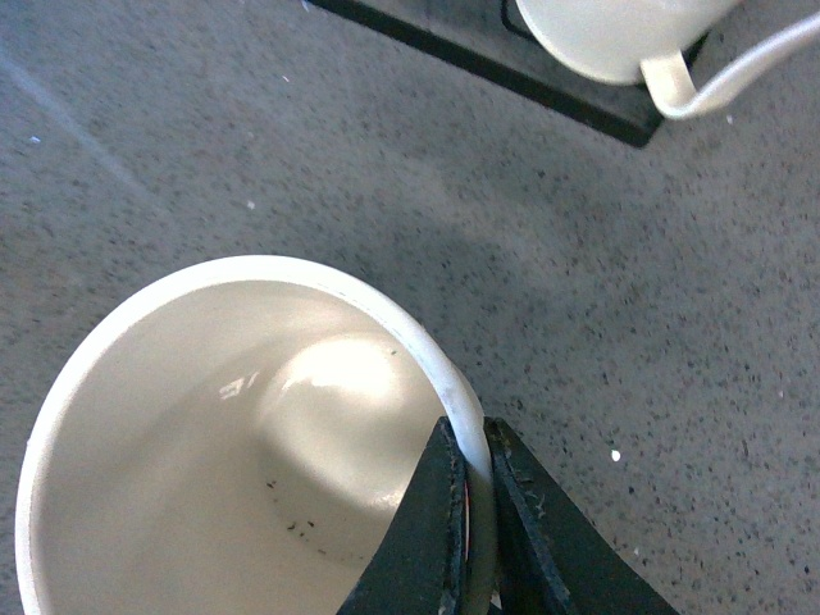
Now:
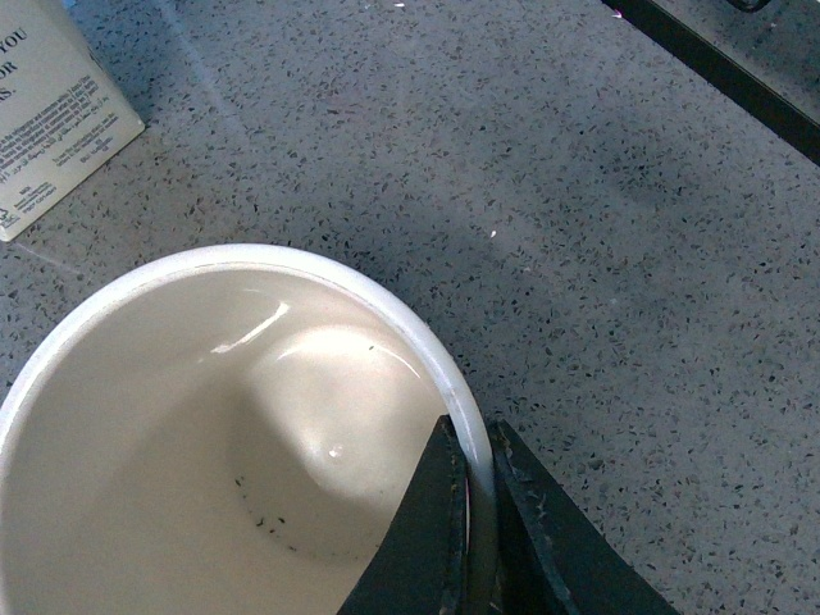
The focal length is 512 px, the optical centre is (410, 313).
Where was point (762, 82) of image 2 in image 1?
[465, 44]
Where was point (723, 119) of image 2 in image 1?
[441, 79]
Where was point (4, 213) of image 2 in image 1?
out of view
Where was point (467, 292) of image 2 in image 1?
hidden
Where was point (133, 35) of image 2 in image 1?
out of view
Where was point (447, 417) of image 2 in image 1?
on the gripper
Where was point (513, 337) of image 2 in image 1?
hidden
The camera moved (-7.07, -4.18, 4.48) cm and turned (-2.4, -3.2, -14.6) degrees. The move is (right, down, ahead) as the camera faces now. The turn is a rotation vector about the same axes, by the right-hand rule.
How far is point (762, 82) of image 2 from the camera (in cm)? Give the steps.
Same point in image 1: (465, 44)
Lens distortion: small
With the camera's turn undone = (465, 44) rotated by (2.4, 3.2, 14.6) degrees = (567, 40)
Parallax in x = 567 - 762 = -195 px
Pixels from centre = 567 - 410 = 157 px
Depth = (focal length × move right - pixels from centre × move ahead) / parallax = (512 × (-7.07) - 157 × 4.48) / (-195) = (-3619.84 - 703.36) / (-195) = -4323.2 / (-195) = 22.2 cm
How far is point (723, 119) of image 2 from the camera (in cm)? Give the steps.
Same point in image 1: (441, 79)
Lens distortion: small
With the camera's turn undone = (441, 79) rotated by (2.4, 3.2, 14.6) degrees = (533, 70)
Parallax in x = 533 - 723 = -190 px
Pixels from centre = 533 - 410 = 123 px
Depth = (focal length × move right - pixels from centre × move ahead) / parallax = (512 × (-7.07) - 123 × 4.48) / (-190) = (-3619.84 - 551.04) / (-190) = -4170.88 / (-190) = 22.0 cm
